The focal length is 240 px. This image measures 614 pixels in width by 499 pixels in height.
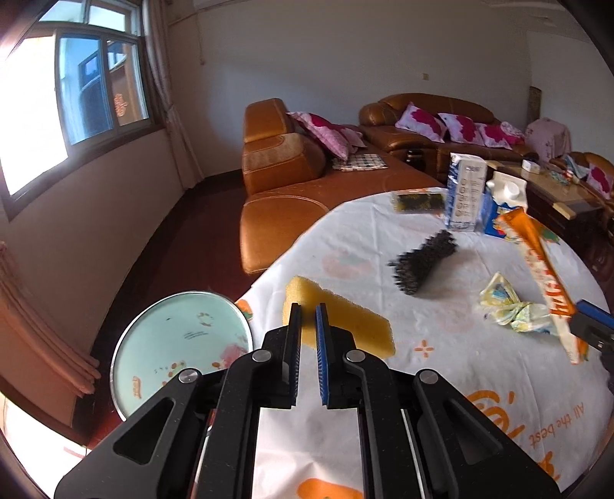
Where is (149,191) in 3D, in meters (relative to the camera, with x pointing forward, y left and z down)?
(1.570, 1.285, -0.492)

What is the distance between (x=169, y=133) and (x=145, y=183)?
0.722m

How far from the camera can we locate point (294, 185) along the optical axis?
1143 mm

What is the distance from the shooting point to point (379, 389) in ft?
0.195

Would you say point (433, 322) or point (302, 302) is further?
point (433, 322)

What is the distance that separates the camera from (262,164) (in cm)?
112.0

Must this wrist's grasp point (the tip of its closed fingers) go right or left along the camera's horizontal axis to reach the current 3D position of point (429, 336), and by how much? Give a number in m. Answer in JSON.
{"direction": "right", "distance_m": 0.130}

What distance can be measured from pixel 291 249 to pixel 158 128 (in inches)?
88.16

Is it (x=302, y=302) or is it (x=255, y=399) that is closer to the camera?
(x=255, y=399)

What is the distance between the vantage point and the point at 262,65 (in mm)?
1887

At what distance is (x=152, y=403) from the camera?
0.048 metres

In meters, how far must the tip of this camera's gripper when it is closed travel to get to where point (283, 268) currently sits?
0.194

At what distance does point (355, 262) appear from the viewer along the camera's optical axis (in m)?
0.314

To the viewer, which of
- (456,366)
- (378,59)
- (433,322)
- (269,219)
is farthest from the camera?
(378,59)

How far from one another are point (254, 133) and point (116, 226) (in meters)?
1.061

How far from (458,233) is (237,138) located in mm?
2522

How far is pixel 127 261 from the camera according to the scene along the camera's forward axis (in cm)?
122.7

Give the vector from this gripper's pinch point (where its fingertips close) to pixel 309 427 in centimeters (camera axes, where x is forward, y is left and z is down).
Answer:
(1.6, -0.2, 10.1)

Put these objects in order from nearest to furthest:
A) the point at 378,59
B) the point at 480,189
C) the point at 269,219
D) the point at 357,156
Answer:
the point at 480,189
the point at 269,219
the point at 357,156
the point at 378,59

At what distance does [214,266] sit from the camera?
4.543 feet

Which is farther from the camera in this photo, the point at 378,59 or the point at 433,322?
the point at 378,59

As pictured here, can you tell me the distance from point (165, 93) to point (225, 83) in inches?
26.00

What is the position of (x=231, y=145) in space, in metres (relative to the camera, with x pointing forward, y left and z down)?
(2.335, 0.839, -1.181)

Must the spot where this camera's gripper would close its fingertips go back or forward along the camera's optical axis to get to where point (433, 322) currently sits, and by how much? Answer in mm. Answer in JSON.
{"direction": "forward", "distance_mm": 97}

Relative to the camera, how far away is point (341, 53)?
1.892 metres

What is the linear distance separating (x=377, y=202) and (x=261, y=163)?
2.794 ft

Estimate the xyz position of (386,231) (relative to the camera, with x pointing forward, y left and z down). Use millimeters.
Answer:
(362, -125, -33)
